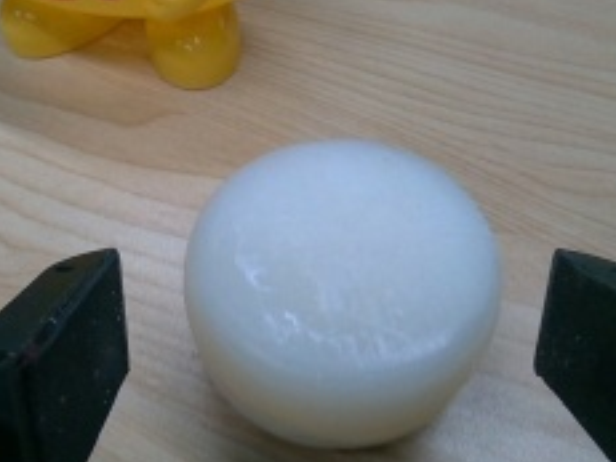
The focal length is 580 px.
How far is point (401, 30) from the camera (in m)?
0.212
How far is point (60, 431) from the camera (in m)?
0.072
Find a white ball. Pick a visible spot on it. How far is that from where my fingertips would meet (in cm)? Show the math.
Where the fingertips would meet: pixel (330, 297), depth ≈ 11.2 cm
White ball: pixel (342, 279), depth ≈ 11.1 cm
Forward = object depth - fingertip depth = 11.1 - 11.2 = -0.1 cm
Right of the fingertips ≈ 0.2 cm
Down from the fingertips ≈ -0.4 cm
Straight-line distance = √(forward² + right² + down²) = √((-0.1)² + 0.2² + (-0.4)²) = 0.5 cm
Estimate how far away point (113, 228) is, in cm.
16.4
